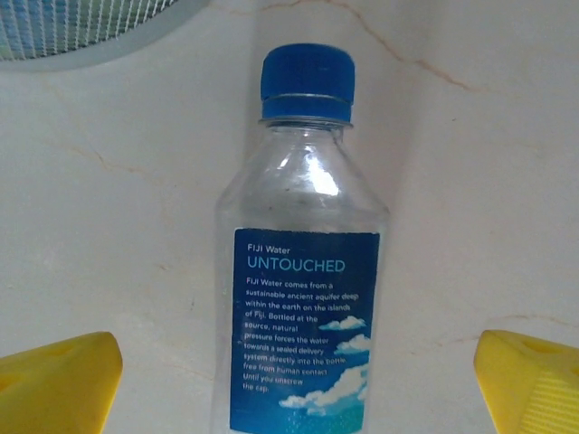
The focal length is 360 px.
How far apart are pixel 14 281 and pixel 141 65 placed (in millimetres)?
105

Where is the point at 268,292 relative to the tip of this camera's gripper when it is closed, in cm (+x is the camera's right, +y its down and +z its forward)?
(-0.8, -1.3, 0.7)

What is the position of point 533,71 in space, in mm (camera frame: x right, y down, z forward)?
(101, -60, 146)

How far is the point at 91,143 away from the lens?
0.14 metres

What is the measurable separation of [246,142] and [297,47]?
0.162ft

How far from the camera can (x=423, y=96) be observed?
5.74 inches

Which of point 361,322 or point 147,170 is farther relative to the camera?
point 147,170

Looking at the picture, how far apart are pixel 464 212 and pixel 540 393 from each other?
3.68 inches

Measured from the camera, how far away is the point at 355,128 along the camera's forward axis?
0.15 metres

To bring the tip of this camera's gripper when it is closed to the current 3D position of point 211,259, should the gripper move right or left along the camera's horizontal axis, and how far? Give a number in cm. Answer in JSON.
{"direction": "left", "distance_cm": 3.5}

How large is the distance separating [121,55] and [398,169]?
0.12m

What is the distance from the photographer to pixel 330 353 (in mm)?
101

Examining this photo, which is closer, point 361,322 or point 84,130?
point 361,322

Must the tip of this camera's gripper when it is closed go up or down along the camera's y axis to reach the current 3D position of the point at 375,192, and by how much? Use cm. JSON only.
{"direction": "up", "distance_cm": 4.5}

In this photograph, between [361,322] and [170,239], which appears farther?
[170,239]

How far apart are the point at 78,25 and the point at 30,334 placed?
12.7cm

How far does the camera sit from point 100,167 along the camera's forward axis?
14.5 centimetres

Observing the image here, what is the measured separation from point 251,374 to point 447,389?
0.11 meters

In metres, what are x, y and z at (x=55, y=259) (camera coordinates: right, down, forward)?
(-0.099, 0.018, 0.149)

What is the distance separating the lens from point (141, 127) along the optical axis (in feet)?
0.47

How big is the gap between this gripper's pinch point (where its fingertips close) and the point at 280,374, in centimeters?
1.3

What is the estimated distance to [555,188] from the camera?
15.2 cm

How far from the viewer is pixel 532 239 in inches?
6.07

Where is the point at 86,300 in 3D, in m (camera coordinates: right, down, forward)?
(-0.087, 0.036, 0.151)

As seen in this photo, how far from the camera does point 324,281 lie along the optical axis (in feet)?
0.33
